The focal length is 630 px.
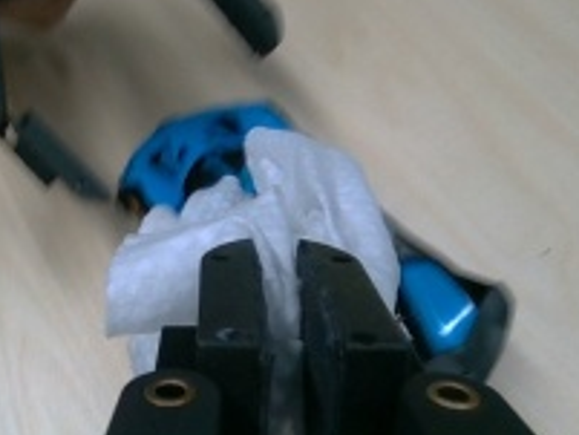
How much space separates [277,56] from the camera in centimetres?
29.0

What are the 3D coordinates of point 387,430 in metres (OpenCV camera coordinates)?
(0.011, 0.025, 0.074)

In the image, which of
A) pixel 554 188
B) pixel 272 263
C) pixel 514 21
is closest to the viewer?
pixel 272 263

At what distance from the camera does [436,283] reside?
0.18m

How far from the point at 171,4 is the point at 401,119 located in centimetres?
13.3

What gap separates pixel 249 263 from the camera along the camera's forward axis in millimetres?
92

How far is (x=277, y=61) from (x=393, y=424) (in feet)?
0.77

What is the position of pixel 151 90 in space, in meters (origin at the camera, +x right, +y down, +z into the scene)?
(-0.063, -0.057, 0.280)

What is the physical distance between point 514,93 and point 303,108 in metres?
0.09

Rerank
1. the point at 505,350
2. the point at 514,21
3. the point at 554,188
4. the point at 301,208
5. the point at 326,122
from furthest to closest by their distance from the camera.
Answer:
the point at 514,21 → the point at 326,122 → the point at 554,188 → the point at 505,350 → the point at 301,208

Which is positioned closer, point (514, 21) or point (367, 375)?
point (367, 375)

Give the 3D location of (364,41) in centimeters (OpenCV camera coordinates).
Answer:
(3.3, -8.0, 29.4)

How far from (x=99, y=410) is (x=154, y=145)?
9.9cm

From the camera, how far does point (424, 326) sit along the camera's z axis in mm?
169

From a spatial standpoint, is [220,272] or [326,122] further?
[326,122]

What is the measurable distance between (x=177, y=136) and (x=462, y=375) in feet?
0.60

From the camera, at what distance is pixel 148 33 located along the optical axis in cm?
30.2

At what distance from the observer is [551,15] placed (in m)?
0.30

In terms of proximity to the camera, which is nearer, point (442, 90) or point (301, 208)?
point (301, 208)

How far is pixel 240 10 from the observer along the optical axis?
0.23 metres

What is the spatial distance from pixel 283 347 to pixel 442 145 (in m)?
0.18

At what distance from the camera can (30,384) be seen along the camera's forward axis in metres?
0.20

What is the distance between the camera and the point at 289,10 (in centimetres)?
30.9
